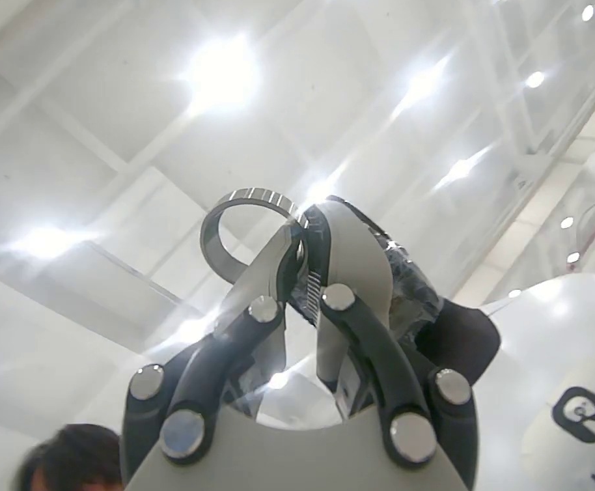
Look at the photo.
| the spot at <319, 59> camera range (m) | 2.64 |
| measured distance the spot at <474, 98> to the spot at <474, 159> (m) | 0.76 |
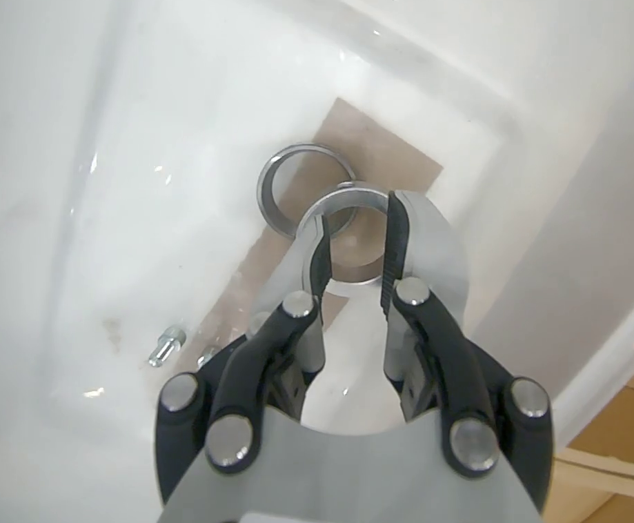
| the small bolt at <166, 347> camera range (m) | 0.21 |
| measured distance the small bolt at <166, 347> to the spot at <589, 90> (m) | 0.27 |
